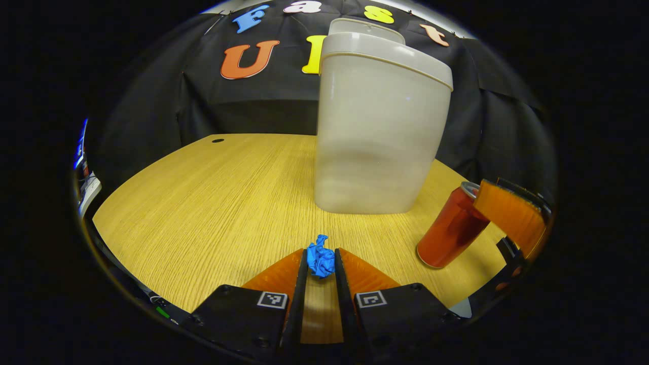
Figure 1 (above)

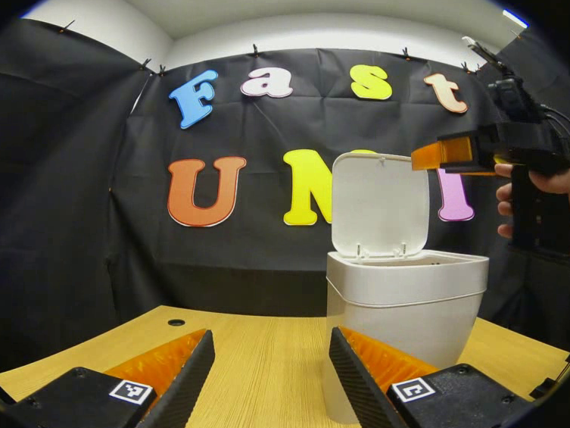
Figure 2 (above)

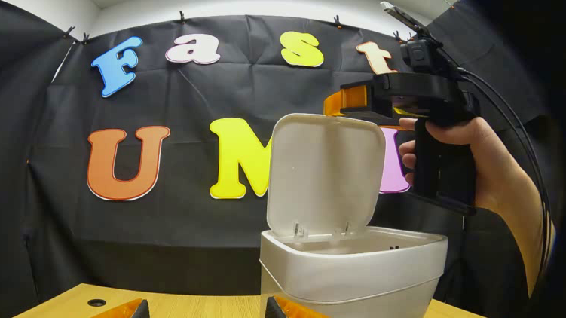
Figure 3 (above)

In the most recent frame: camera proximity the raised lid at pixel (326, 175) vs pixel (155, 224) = the raised lid at pixel (326, 175)
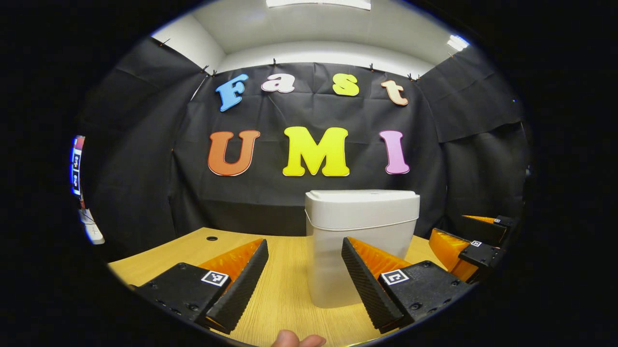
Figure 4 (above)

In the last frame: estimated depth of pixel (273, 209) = 70.4 cm
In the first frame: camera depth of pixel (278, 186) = 27.1 cm
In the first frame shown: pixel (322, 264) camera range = 12.3 cm
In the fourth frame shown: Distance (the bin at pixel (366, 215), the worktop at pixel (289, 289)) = 29.3 cm
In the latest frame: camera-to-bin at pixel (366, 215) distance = 18.1 cm
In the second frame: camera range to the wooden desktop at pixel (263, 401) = 25.8 cm
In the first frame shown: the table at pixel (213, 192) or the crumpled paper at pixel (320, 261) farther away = the table
